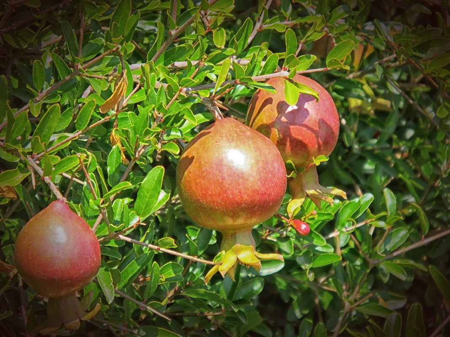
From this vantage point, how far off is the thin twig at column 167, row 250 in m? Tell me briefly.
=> I'd estimate 0.442 meters.
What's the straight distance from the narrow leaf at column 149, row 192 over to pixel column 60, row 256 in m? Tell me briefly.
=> My estimate is 0.088 meters.
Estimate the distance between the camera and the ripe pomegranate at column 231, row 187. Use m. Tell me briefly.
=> Depth: 0.398 meters.
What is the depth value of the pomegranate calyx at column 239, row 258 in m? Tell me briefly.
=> It's 0.427 meters away.
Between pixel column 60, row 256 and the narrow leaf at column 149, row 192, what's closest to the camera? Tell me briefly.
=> Pixel column 60, row 256, I think.
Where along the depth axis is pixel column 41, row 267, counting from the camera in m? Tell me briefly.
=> Roughly 0.360 meters.
